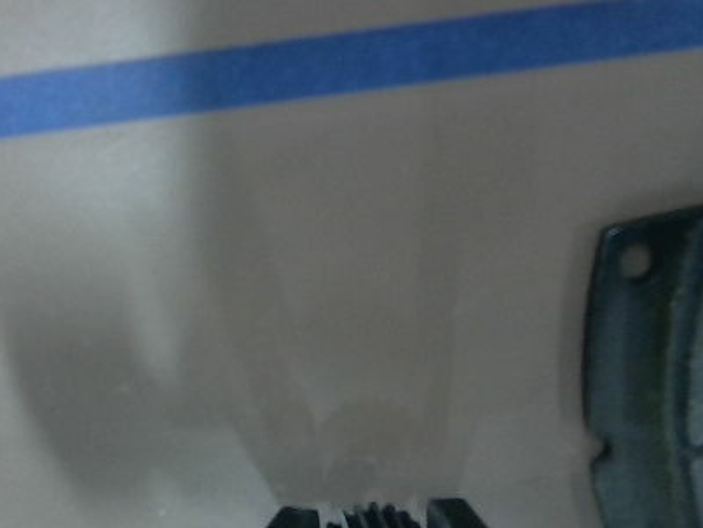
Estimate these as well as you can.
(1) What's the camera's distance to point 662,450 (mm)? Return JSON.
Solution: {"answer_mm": 158}
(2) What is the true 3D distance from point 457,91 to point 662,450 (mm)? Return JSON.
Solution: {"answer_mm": 79}
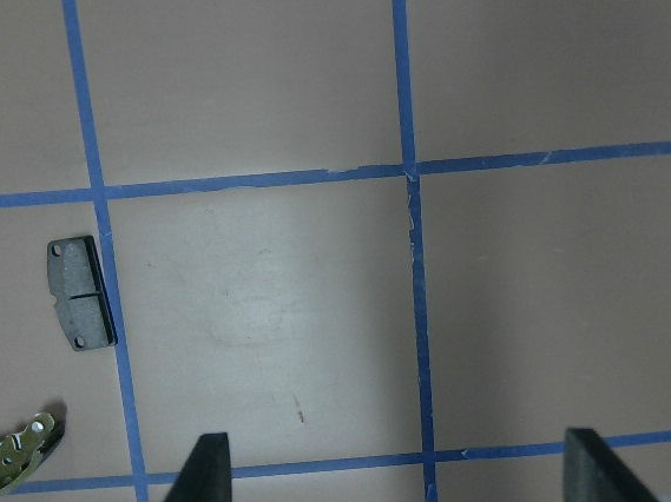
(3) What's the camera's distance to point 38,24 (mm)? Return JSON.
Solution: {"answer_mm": 408}
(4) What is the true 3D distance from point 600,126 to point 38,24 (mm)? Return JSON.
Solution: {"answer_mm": 429}
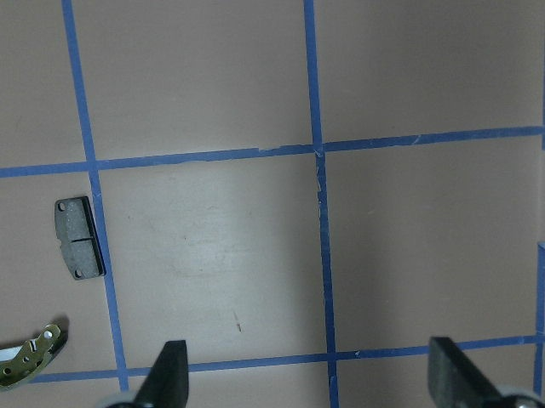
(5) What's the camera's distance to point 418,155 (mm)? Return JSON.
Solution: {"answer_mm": 422}
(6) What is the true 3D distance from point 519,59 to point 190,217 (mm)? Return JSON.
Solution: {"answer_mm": 383}
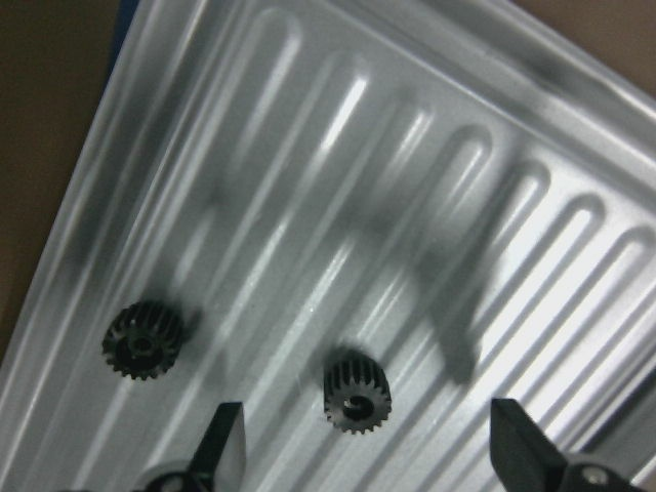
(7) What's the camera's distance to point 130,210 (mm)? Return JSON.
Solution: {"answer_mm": 140}
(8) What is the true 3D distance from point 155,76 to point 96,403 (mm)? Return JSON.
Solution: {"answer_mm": 110}
